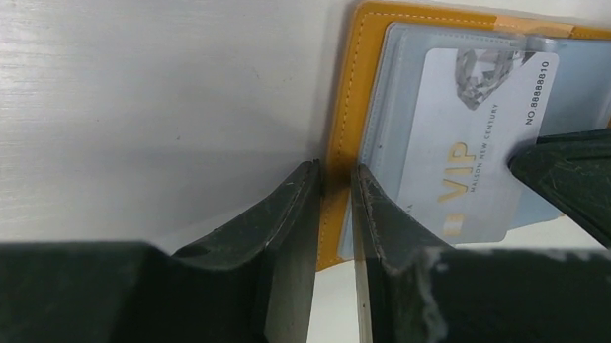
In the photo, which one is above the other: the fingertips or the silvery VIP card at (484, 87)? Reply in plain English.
The silvery VIP card at (484, 87) appears above the fingertips in the photo.
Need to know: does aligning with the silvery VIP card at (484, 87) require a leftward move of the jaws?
No.
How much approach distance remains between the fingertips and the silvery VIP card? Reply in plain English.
The fingertips would come level with the silvery VIP card after a forward move of 3.0 cm.
